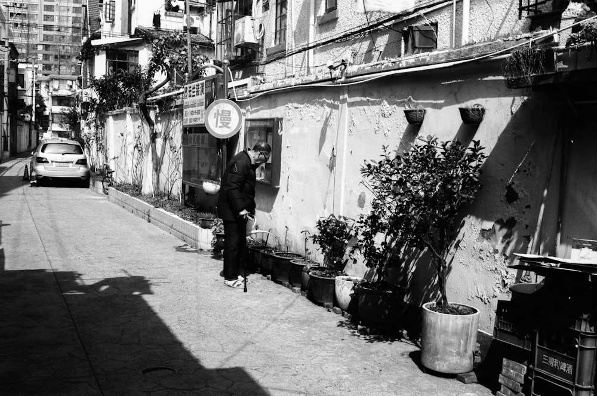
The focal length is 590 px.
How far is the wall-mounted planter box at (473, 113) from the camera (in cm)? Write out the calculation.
Edges: (458, 110), (485, 110)
Real size ≈ 27.1 cm
Apparent size = 485 − 458 = 27 px
Distance = focal length × real size ÷ apparent size = 590 × 27.1 ÷ 27 = 592.2 cm
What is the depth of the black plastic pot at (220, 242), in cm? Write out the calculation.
Edges: (219, 233), (219, 250)
Real size ≈ 32.5 cm
Apparent size = 250 − 233 = 17 px
Distance = focal length × real size ÷ apparent size = 590 × 32.5 ÷ 17 = 1127.9 cm
